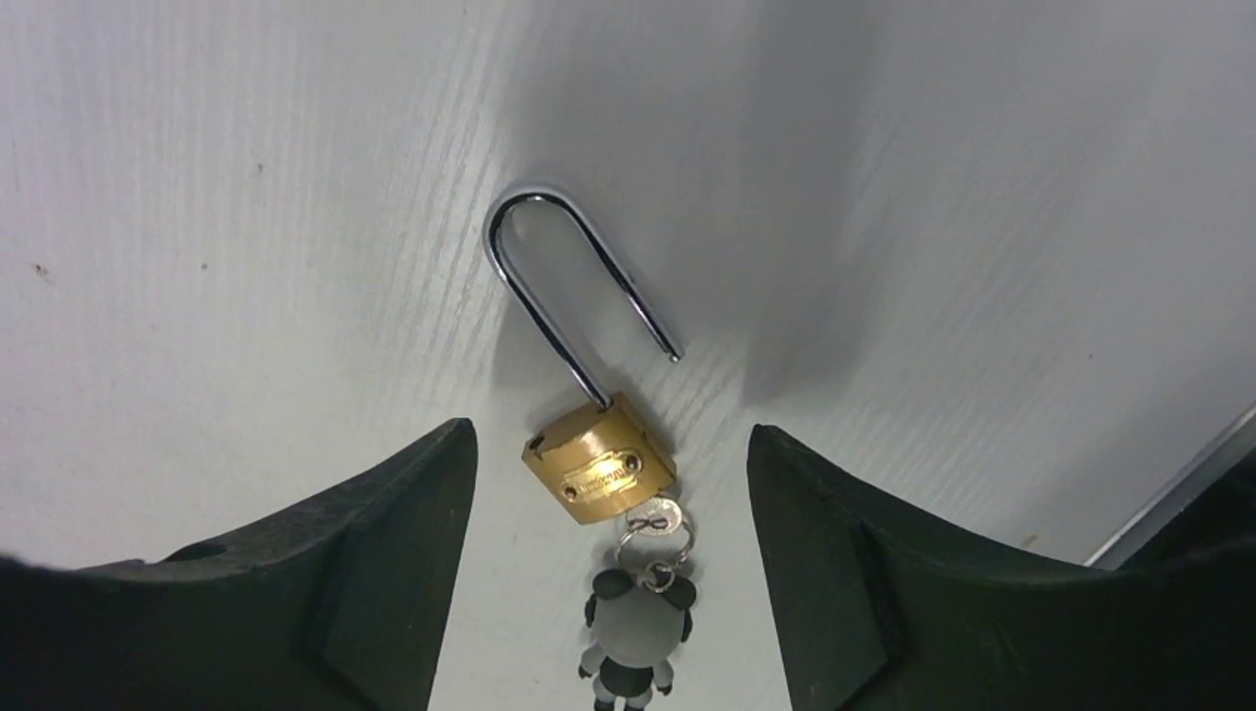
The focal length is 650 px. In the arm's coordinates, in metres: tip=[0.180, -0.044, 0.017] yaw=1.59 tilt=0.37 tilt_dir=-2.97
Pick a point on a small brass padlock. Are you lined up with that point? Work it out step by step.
Small brass padlock: pixel (599, 464)
Where the gripper would land: (611, 422)
Offset right in the picture ≈ -0.002 m
Offset up in the picture ≈ -0.010 m
Picture right, in the arm's axes = (cos(yaw), sin(yaw)) = (cos(1.59), sin(1.59)) = (-0.019, 1.000)
Picture up, in the arm's axes = (-sin(yaw), cos(yaw)) = (-1.000, -0.019)
Move = offset right * picture right + offset up * picture up = -0.002 * (-0.019, 1.000) + (-0.010) * (-1.000, -0.019) = (0.010, -0.002) m
Target = tip + move = (0.180, -0.044) + (0.010, -0.002) = (0.190, -0.046) m
Distance to move = sqrt(0.010^2 + (-0.002)^2) = 0.010 m
Lined up (within 0.02 m)? 0.010 < 0.02, so yes
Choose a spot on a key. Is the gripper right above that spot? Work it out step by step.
Key: pixel (653, 522)
Where the gripper would land: (611, 422)
Offset right in the picture ≈ 0.011 m
Offset up in the picture ≈ -0.039 m
Picture right, in the arm's axes = (cos(yaw), sin(yaw)) = (cos(1.59), sin(1.59)) = (-0.019, 1.000)
Picture up, in the arm's axes = (-sin(yaw), cos(yaw)) = (-1.000, -0.019)
Move = offset right * picture right + offset up * picture up = 0.011 * (-0.019, 1.000) + (-0.039) * (-1.000, -0.019) = (0.039, 0.012) m
Target = tip + move = (0.180, -0.044) + (0.039, 0.012) = (0.219, -0.032) m
Distance to move = sqrt(0.039^2 + 0.012^2) = 0.041 m
Lined up (within 0.02 m)? 0.041 >= 0.02, so no
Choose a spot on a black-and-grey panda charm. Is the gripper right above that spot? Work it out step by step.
Black-and-grey panda charm: pixel (634, 637)
Where the gripper would land: (611, 422)
Offset right in the picture ≈ 0.007 m
Offset up in the picture ≈ -0.071 m
Picture right, in the arm's axes = (cos(yaw), sin(yaw)) = (cos(1.59), sin(1.59)) = (-0.019, 1.000)
Picture up, in the arm's axes = (-sin(yaw), cos(yaw)) = (-1.000, -0.019)
Move = offset right * picture right + offset up * picture up = 0.007 * (-0.019, 1.000) + (-0.071) * (-1.000, -0.019) = (0.071, 0.008) m
Target = tip + move = (0.180, -0.044) + (0.071, 0.008) = (0.251, -0.036) m
Distance to move = sqrt(0.071^2 + 0.008^2) = 0.071 m
Lined up (within 0.02 m)? 0.071 >= 0.02, so no
